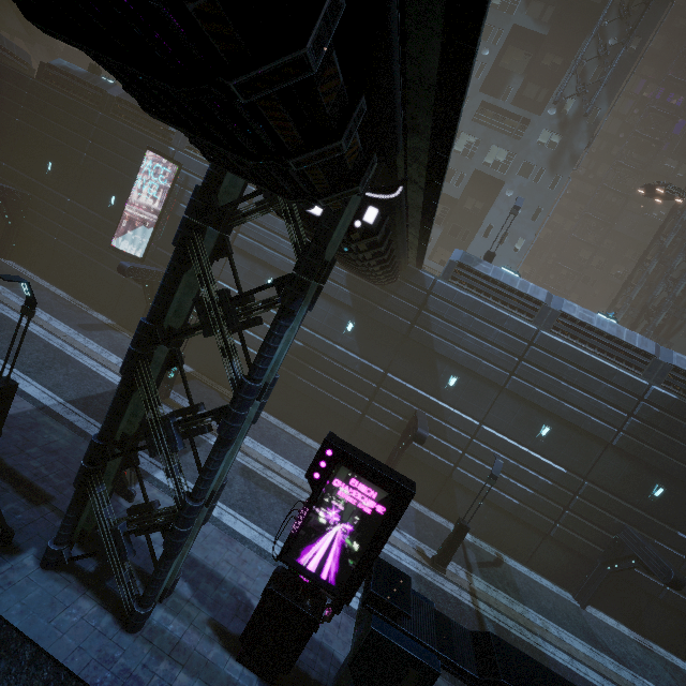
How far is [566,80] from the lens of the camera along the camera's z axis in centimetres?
2741

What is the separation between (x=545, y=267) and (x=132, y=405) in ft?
195

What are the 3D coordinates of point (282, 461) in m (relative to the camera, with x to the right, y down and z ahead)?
(-3.07, 6.01, 17.39)

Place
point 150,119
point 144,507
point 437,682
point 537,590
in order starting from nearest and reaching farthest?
point 144,507 < point 437,682 < point 537,590 < point 150,119

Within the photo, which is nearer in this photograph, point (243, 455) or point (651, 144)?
point (243, 455)

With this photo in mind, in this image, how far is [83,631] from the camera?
753 centimetres

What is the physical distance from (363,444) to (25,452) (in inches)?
598

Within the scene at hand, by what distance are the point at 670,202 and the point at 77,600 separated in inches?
2794

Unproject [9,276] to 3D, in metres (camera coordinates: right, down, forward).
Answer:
(-8.40, -1.68, 8.62)

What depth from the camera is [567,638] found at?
15.3 meters

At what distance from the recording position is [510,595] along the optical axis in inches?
637

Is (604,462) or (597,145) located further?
(597,145)

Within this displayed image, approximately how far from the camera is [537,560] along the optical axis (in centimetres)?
1922

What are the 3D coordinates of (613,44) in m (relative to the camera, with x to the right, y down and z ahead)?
(21.08, -23.25, 26.72)

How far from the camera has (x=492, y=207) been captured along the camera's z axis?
1232 inches

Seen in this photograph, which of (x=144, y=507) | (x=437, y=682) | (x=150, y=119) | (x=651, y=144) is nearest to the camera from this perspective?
(x=144, y=507)

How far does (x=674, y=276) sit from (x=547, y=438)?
101 feet

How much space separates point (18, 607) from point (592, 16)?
49127 mm

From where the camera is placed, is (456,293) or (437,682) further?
(456,293)

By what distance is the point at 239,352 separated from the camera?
70.6 feet

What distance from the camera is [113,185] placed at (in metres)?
22.7

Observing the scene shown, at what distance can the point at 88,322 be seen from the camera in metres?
21.4

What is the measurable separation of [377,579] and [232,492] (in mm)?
7983
